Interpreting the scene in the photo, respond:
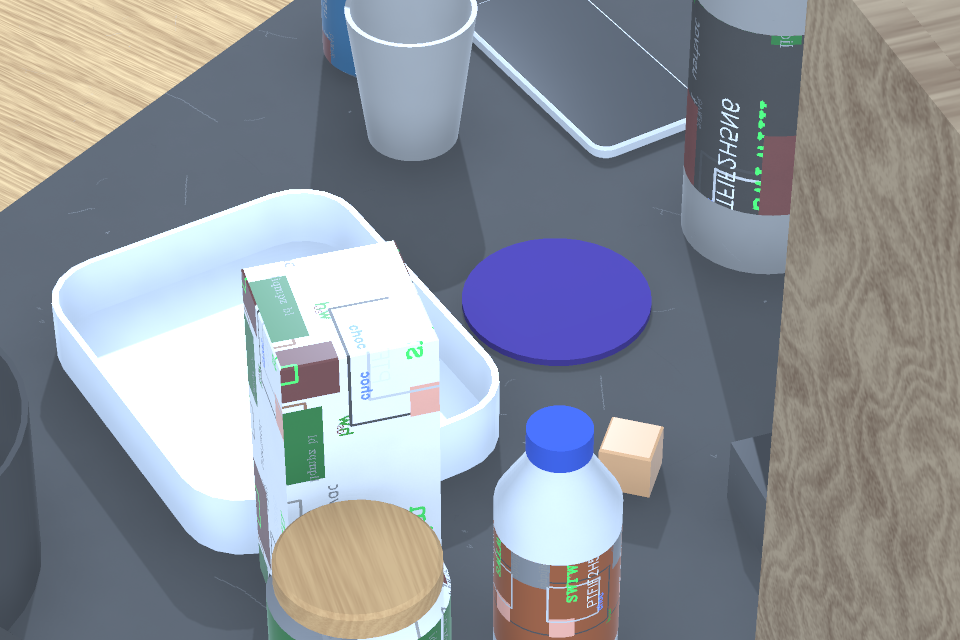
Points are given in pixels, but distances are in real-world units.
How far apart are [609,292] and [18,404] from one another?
342mm

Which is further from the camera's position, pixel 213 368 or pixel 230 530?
pixel 213 368

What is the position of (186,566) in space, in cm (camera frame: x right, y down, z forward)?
(-14.1, 11.8, 150.8)

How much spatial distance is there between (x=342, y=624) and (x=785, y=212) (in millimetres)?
426

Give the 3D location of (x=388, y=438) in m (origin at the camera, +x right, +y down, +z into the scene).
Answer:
(-0.040, 0.052, 1.378)

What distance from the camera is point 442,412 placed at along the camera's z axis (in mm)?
1588

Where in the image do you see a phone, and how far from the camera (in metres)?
(583,72), 1.801 metres

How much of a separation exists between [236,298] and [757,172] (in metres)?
0.281

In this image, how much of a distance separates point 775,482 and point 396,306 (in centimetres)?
31.0

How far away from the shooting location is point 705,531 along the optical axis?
5.008ft

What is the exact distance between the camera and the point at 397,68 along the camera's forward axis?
170.0 cm

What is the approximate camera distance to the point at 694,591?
1.496 metres

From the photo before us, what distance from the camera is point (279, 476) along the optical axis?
1392 mm

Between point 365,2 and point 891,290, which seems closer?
point 891,290

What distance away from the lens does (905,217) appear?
0.937m

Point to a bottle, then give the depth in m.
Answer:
(557, 536), 1.383 m

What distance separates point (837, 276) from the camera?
3.277 feet

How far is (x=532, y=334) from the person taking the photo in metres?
1.632

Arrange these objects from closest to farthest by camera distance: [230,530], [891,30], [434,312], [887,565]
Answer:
1. [891,30]
2. [887,565]
3. [230,530]
4. [434,312]
